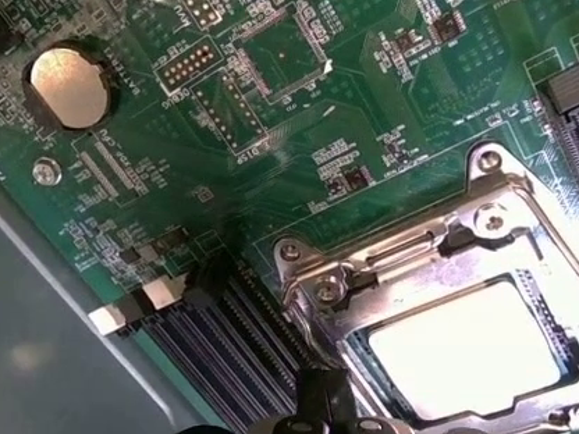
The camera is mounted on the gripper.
distance camera the surface at (71, 256)
Use inches. Answer: 6.4
distance camera the socket at (462, 296)
Use inches. Answer: 5.6
distance camera the cpu at (465, 349)
Use inches. Answer: 5.9
distance camera the surface at (416, 99)
Use inches. Answer: 5.0
